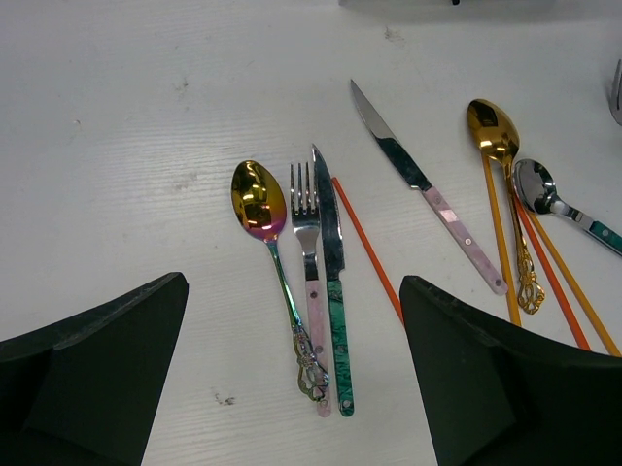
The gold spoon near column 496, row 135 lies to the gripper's right.
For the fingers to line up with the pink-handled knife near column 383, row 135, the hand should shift 72 mm right.
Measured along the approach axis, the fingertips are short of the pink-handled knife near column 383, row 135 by 206 mm.
